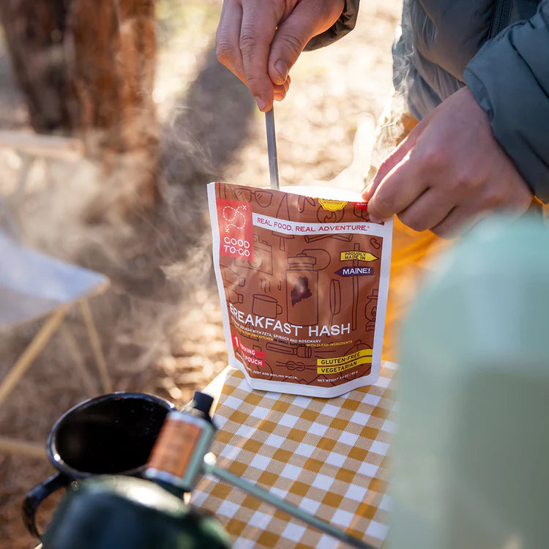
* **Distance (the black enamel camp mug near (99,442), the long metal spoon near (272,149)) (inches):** 11.3
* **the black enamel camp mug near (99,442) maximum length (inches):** 5.2
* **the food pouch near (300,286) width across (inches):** 7.1
